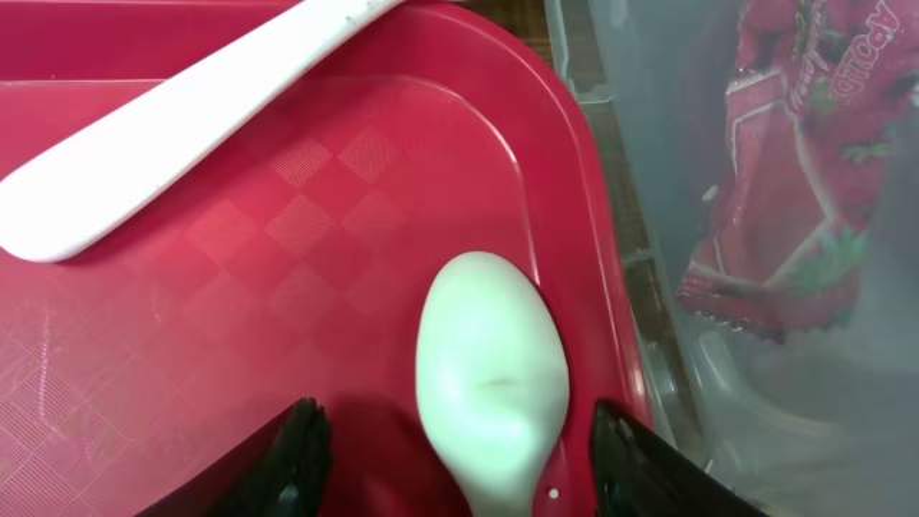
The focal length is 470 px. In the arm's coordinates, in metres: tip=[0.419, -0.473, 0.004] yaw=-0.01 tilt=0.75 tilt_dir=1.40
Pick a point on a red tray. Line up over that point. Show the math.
Red tray: at (237, 308)
Spot straight below the gripper: (455, 424)
Gap right in the picture ≈ -0.048 m
Gap up in the picture ≈ 0.025 m
Picture right, in the arm's axes = (cos(yaw), sin(yaw)) = (cos(-0.01), sin(-0.01)) = (1.000, -0.010)
Picture up, in the arm's axes = (-sin(yaw), cos(yaw)) = (0.010, 1.000)
Move = gap right × picture right + gap up × picture up = -0.048 × (1.000, -0.010) + 0.025 × (0.010, 1.000) = (-0.048, 0.025) m
Goal = tip + move = (0.419, -0.473) + (-0.048, 0.025) = (0.371, -0.448) m
Distance to move = √((-0.048)² + 0.025²) = 0.054 m
Already lined up (within 0.02 m)? 0.054 ≥ 0.02, so no
